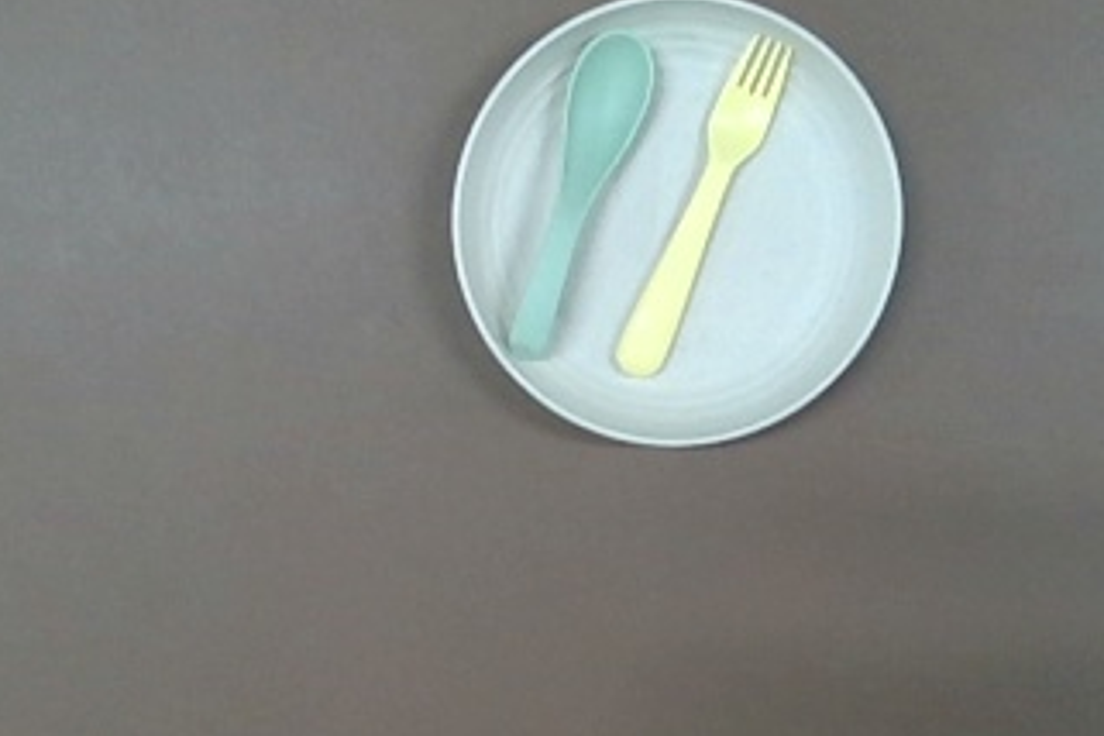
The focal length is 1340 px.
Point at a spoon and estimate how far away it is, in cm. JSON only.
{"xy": [613, 80], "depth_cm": 59.6}
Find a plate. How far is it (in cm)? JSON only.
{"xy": [806, 252], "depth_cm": 61.4}
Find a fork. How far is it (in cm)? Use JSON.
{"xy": [744, 108], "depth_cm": 60.2}
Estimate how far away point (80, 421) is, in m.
0.63
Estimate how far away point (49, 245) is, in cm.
61.8
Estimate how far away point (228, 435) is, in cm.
62.9
